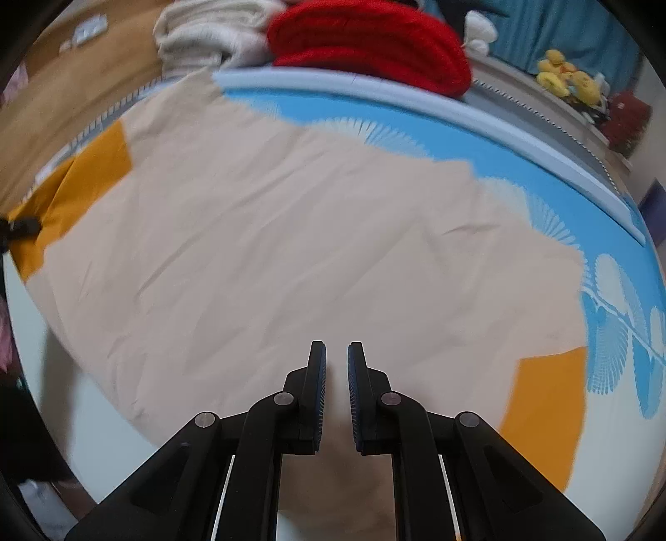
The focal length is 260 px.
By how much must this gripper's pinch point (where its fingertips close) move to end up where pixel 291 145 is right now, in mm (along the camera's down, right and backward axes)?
(-229, -61, -193)

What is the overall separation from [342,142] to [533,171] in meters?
0.427

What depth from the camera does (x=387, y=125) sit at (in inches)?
15.92

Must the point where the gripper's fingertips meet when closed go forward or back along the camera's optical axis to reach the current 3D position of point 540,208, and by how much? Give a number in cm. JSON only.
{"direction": "forward", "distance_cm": 20.0}

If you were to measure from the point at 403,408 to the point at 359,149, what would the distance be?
0.347 metres

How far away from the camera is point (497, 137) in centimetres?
42.9

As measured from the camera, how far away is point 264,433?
6.1 centimetres

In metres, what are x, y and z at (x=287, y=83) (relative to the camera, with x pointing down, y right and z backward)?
(-0.492, -0.116, -0.486)

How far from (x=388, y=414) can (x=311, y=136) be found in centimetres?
37.5

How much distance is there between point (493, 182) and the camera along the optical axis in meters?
0.345

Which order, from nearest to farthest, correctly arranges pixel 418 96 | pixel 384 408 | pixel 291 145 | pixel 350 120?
pixel 384 408 < pixel 291 145 < pixel 350 120 < pixel 418 96

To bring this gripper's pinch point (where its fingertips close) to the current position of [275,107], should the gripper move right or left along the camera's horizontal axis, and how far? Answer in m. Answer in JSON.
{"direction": "left", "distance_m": 0.123}

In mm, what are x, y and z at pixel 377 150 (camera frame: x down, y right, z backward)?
(-193, 63, -337)

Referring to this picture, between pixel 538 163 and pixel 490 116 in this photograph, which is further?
pixel 490 116

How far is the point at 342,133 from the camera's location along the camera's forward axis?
35.7 centimetres

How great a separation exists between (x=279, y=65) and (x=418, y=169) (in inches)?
24.15

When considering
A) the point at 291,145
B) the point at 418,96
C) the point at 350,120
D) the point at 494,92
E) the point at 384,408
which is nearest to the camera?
the point at 384,408

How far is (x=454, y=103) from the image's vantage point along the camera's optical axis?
18.88 inches

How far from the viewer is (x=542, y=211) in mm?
328

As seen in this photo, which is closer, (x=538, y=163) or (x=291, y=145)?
(x=291, y=145)

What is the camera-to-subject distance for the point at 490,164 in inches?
14.82

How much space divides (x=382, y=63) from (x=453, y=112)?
0.235 metres

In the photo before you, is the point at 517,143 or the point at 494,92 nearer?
the point at 517,143

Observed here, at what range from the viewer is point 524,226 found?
293 millimetres

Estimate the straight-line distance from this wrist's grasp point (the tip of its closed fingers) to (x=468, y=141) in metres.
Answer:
0.509

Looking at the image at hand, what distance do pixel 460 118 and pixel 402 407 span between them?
2.009ft

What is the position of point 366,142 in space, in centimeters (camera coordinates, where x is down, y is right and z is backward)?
(-21.3, 4.8, -34.9)
